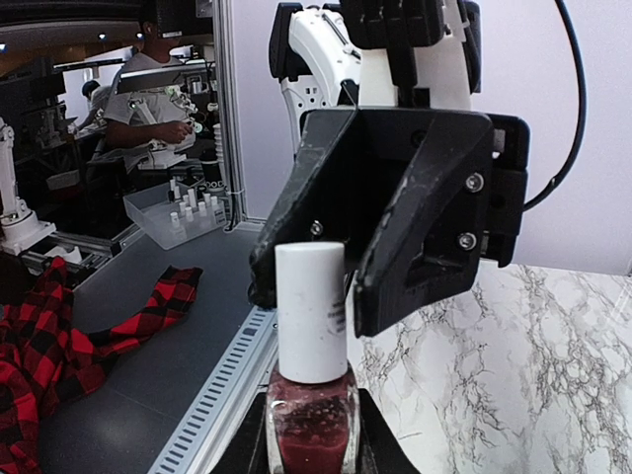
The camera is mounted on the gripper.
Operator: i need the depth for pixel (118, 447)
Report lengths in inches.
Robot: The distance between the lens and pixel (118, 447) is 11.6 inches.
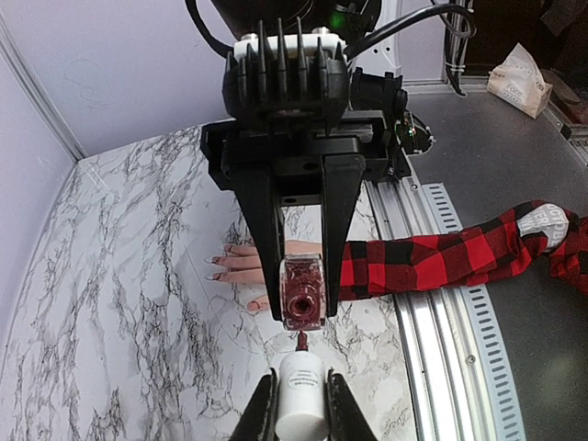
Operator: i need the depth for pixel (498, 107)
Report lengths in inches.
Robot: The distance between the lens and pixel (498, 107) is 22.8 inches.
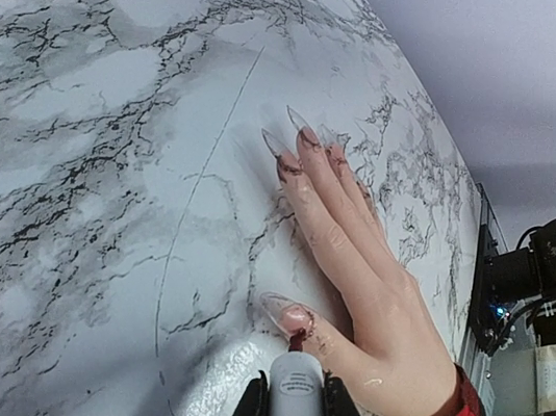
Operator: i need the depth for pixel (436, 121)
Report lengths in inches.
Robot: The distance between the lens and pixel (436, 121) is 17.5 inches.
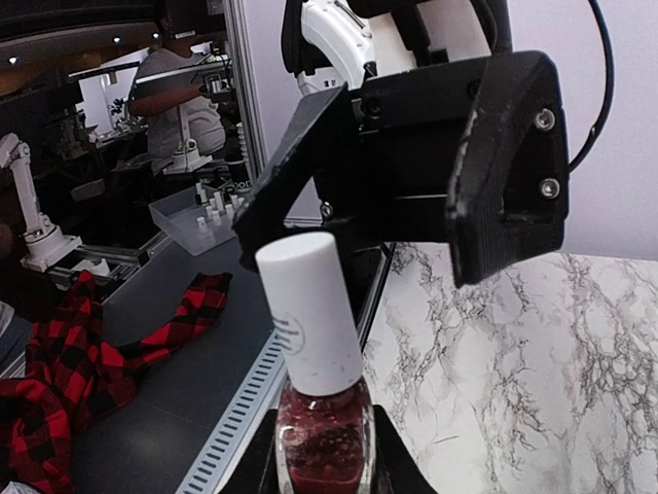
Operator: i need the depth for pixel (40, 61)
Report lengths in inches.
Robot: The distance between the lens and pixel (40, 61) is 132.1 inches.
